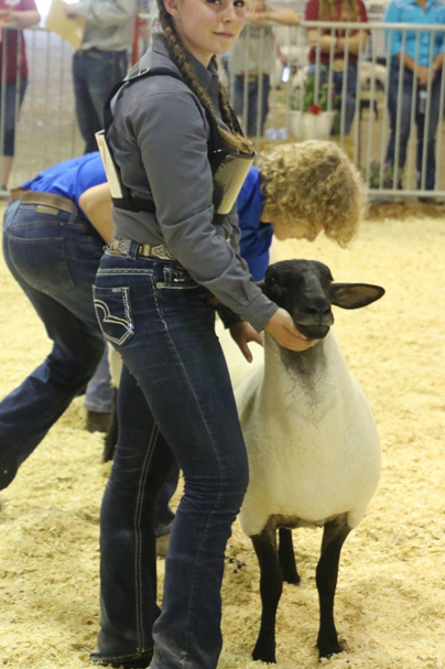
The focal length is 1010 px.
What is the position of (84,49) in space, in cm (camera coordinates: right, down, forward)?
(-108, -223, 791)

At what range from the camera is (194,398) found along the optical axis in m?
2.32

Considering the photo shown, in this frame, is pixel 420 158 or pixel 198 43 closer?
pixel 198 43

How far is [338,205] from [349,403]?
578 mm

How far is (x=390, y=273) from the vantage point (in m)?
6.89

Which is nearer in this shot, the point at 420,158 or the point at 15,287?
the point at 15,287

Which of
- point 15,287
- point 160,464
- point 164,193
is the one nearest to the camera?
point 164,193

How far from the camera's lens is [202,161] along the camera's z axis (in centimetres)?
219

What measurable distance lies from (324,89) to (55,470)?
220 inches

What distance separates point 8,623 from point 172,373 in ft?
3.73

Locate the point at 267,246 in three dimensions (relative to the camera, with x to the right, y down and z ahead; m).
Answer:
(0.14, -0.28, 3.21)

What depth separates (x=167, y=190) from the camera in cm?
217

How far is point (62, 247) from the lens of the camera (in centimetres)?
319

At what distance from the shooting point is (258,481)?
2727 millimetres

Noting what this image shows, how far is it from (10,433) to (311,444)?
4.15 ft

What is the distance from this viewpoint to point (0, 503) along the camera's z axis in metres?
3.79

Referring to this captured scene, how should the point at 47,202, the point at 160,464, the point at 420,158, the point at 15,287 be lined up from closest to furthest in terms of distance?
the point at 160,464 → the point at 47,202 → the point at 15,287 → the point at 420,158

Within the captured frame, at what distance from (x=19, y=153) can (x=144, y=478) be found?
9.94 meters

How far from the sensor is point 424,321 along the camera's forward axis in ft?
19.6

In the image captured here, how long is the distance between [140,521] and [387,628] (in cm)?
88

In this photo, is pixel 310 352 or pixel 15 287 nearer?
pixel 310 352

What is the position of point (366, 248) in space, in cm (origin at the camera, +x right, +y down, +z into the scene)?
(107, -64, 752)

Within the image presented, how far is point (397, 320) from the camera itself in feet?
19.7
